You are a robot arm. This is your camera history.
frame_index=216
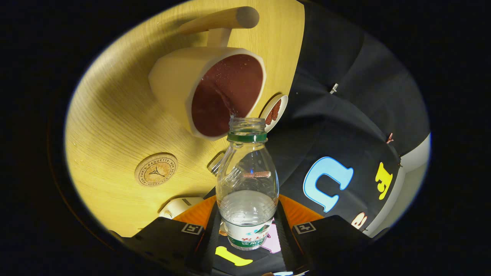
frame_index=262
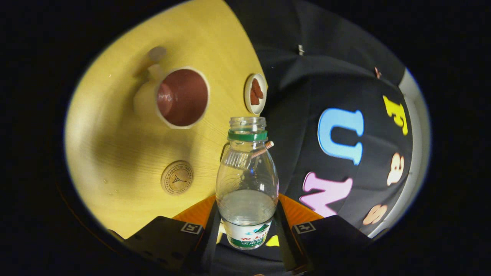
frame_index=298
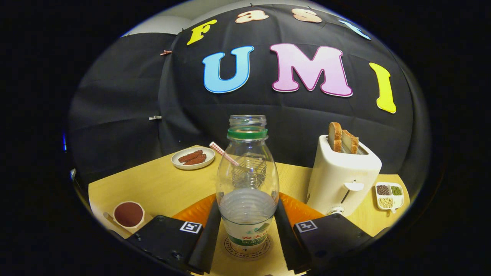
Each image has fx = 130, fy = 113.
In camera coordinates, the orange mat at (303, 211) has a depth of 9.0 cm.
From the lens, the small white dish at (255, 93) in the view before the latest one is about 49.9 cm away.
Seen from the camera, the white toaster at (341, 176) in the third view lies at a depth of 14.1 cm.
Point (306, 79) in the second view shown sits 66.0 cm from the camera.
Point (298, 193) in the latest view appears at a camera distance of 28.0 cm.
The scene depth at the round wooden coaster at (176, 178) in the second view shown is 23.6 cm.
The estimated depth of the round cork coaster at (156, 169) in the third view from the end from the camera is 18.9 cm.
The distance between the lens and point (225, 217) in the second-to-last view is 9.7 cm.
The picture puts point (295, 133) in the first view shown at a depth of 68.0 cm.
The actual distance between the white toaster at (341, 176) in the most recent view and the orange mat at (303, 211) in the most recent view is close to 10.1 cm.
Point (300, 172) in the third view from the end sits 58.2 cm from the camera.
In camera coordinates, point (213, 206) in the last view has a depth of 10.5 cm.
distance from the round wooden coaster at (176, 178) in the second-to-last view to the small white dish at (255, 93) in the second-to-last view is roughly 46.5 cm
